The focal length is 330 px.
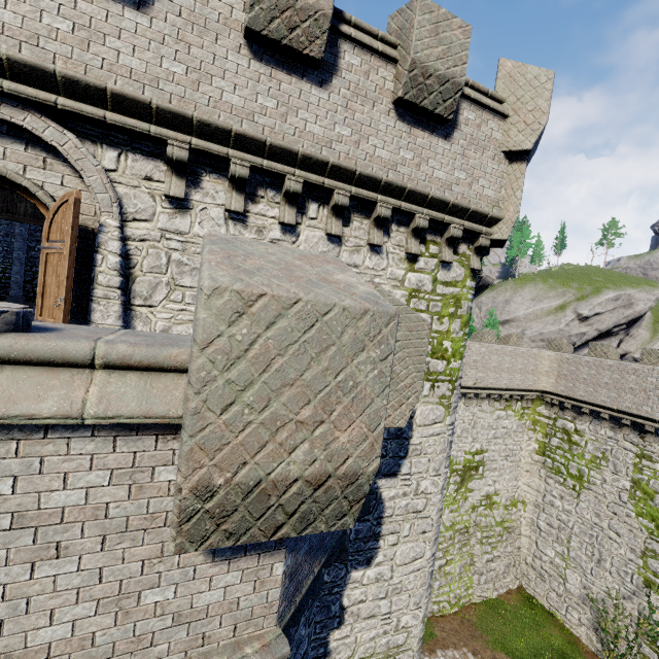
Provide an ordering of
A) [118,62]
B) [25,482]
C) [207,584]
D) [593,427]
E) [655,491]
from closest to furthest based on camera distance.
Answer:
[25,482] < [207,584] < [118,62] < [655,491] < [593,427]

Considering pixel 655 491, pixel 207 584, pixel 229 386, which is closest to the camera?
pixel 229 386

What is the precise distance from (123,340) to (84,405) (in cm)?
50

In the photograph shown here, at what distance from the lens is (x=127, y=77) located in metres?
5.02

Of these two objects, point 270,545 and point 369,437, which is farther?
point 270,545

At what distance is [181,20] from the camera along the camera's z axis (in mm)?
5230

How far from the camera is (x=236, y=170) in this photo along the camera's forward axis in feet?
19.0

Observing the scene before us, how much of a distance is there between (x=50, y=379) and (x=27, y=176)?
15.8 ft

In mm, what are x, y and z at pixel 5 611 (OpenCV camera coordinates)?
(-2121, 1845, 2158)

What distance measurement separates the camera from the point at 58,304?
16.2 ft

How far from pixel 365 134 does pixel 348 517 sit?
6737 millimetres

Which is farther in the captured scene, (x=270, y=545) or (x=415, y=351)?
(x=415, y=351)

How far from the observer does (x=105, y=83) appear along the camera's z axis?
4.88 meters

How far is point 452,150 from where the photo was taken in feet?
24.4

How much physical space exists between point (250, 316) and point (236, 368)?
0.32 metres

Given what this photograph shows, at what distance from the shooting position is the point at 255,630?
2.92m

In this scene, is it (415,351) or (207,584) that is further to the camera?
(415,351)

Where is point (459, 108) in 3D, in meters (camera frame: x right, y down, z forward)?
(2.93, -4.97, 7.42)

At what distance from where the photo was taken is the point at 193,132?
18.1 feet

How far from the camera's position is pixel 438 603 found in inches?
747

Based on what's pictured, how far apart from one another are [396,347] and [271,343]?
3572mm

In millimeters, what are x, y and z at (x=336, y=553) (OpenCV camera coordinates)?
(102, 3409, 5016)

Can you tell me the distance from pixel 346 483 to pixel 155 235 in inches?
209
